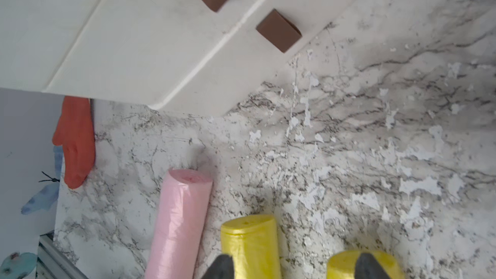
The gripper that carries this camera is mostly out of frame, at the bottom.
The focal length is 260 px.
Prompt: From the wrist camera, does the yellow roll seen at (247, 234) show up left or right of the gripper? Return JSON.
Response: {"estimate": "left"}

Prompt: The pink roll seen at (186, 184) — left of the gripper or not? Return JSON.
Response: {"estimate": true}

